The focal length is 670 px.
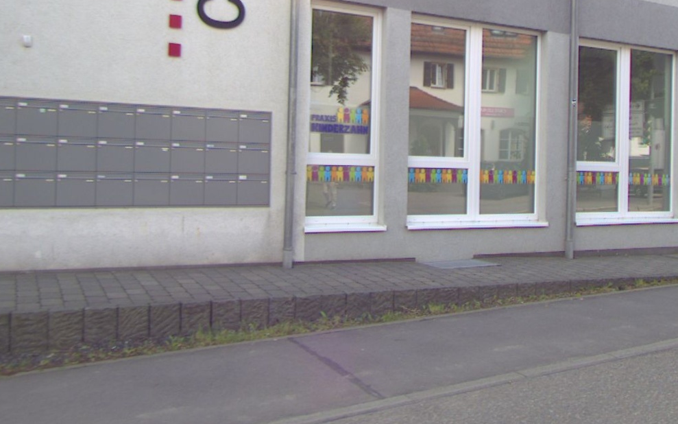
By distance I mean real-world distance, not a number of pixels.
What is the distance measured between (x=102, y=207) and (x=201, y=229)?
1.05 m

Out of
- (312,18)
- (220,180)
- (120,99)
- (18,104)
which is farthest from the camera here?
(312,18)

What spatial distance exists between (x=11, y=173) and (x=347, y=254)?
12.4ft

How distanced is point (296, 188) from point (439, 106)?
3.93m

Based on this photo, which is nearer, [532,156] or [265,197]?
[265,197]

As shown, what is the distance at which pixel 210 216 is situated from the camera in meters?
7.42

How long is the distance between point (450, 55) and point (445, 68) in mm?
231

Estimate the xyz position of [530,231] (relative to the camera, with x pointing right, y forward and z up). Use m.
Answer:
(2.69, 9.50, -0.26)

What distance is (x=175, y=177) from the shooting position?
23.6 feet

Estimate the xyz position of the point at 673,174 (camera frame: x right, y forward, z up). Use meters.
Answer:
(5.40, 10.82, 0.58)

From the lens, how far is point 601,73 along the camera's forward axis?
12.6 m

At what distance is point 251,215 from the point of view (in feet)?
25.0

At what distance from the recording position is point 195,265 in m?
7.35

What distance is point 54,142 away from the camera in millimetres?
6611

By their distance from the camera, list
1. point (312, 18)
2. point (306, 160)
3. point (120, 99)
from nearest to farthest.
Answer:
point (120, 99) → point (306, 160) → point (312, 18)

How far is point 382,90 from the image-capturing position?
825 centimetres

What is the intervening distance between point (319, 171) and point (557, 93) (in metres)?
3.85

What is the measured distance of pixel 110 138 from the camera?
6875 millimetres

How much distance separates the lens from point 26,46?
6447 millimetres

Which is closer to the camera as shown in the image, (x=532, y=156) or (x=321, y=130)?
(x=321, y=130)

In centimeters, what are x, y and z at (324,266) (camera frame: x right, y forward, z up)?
(-17, 784, -59)

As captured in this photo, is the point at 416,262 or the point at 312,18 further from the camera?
the point at 312,18

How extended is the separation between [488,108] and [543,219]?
1.80 meters
